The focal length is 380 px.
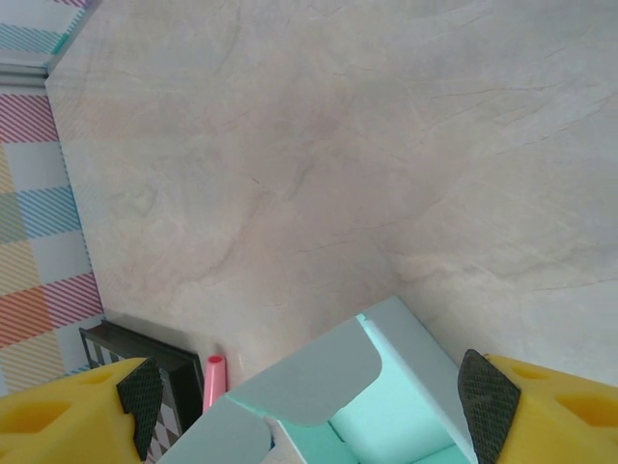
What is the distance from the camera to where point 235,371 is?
17.02 inches

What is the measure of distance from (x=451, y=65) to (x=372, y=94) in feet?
0.17

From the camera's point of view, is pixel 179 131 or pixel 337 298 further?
pixel 179 131

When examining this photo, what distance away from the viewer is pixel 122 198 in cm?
54.4

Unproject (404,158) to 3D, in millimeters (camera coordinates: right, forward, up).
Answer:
(62, 238, 47)

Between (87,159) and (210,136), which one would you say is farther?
(87,159)

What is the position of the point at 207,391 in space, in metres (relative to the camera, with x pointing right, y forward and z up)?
(-0.112, 0.435, -0.181)

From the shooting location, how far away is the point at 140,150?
473mm

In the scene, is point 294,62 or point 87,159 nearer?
point 294,62

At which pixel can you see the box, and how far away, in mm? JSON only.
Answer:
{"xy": [386, 406], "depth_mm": 287}

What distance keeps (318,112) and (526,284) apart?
0.574ft

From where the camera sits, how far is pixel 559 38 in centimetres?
17.3

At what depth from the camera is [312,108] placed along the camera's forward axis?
27.8cm

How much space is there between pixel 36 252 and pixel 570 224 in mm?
803

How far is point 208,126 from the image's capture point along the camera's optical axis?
0.37 metres

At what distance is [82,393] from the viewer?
0.234 feet

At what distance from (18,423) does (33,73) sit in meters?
0.82

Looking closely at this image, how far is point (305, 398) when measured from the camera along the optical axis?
0.18m
